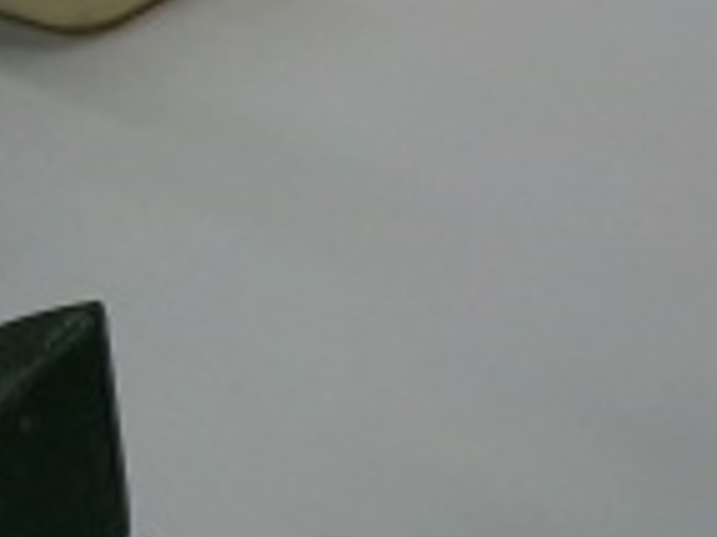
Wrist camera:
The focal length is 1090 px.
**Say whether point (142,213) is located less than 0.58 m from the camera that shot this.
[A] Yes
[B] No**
A

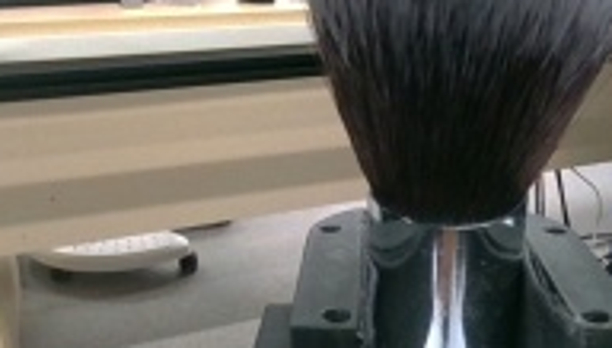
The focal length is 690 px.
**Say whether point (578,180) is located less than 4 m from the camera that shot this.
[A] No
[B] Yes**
B

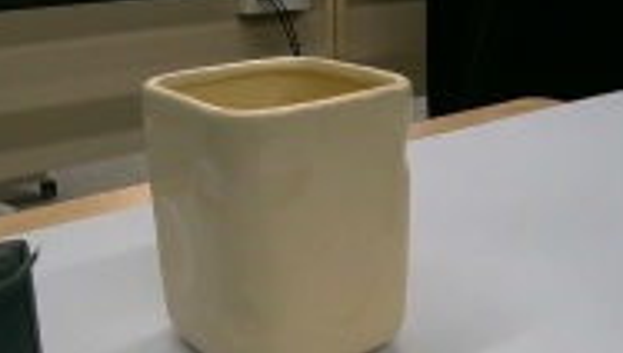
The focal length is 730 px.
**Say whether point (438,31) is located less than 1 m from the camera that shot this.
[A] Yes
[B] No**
B

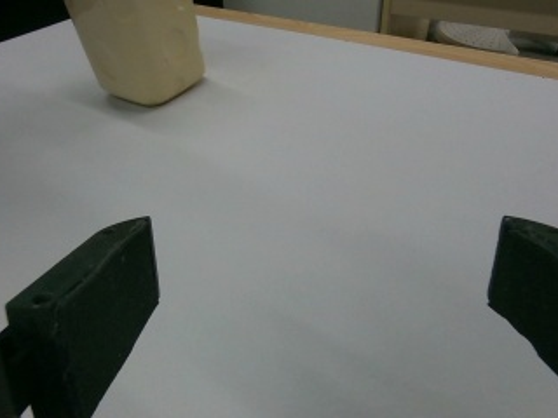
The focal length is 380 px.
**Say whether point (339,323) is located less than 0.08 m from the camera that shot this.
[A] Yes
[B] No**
B

